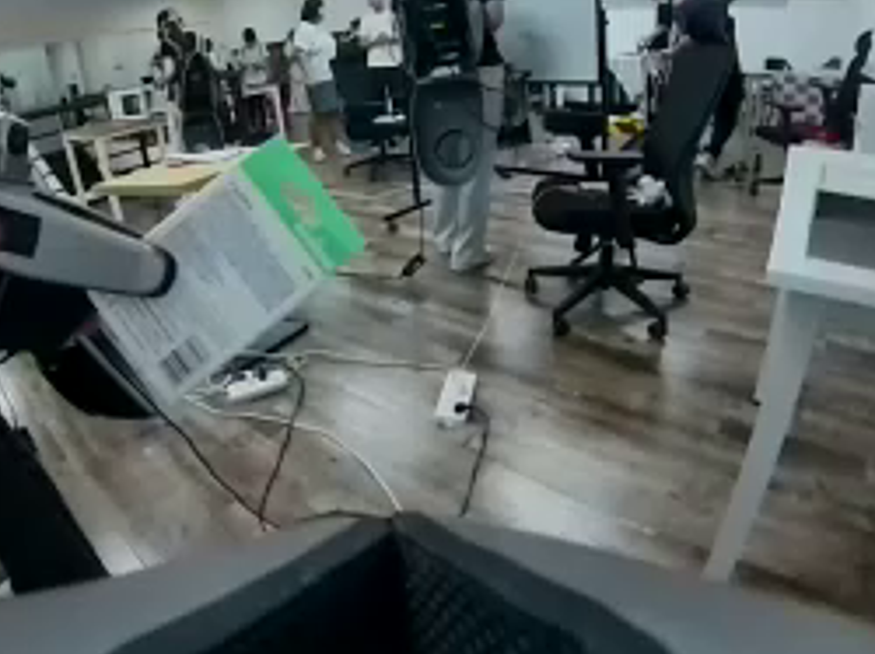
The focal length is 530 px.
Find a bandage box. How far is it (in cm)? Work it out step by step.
Location: (264, 232)
Endpoints: (174, 210), (268, 327)
Span in pixels = √((268 - 174)² + (327 - 210)²) = 150 px
Actual span ≈ 7.3 cm
Distance = focal length · actual span / span in pixels = 530 · 7.3 / 150 = 25.8 cm
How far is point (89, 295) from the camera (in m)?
0.24
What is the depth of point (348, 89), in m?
4.10
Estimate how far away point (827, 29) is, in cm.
433.1
